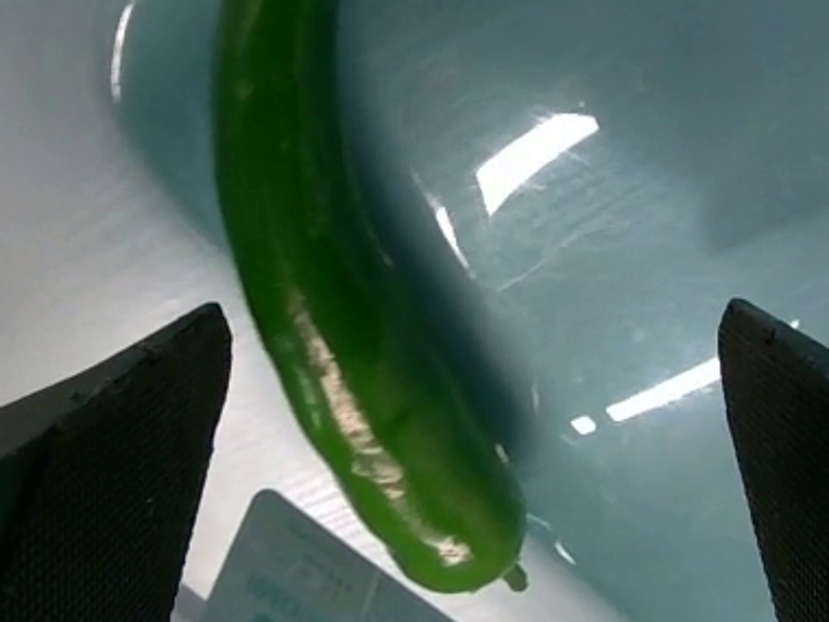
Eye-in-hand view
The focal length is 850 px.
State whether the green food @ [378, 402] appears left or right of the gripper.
left
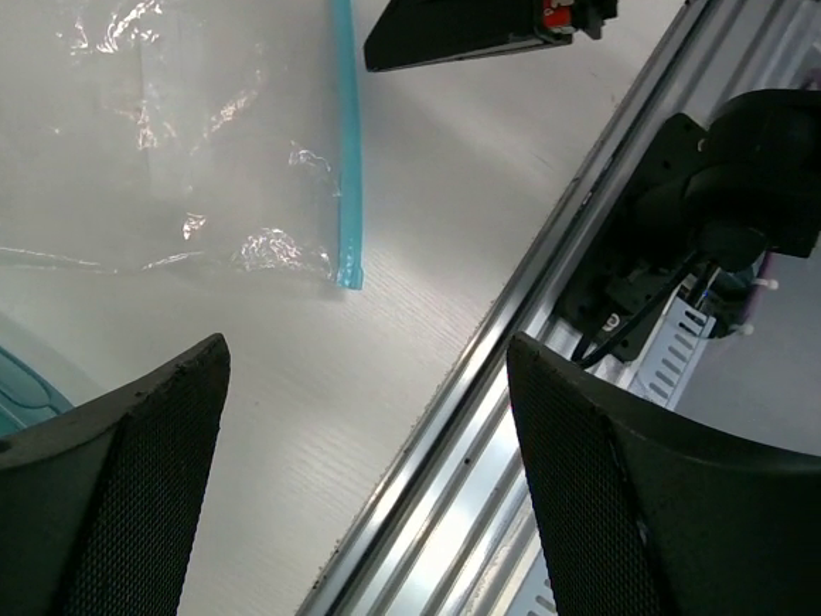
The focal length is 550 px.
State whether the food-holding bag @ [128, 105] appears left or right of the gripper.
left
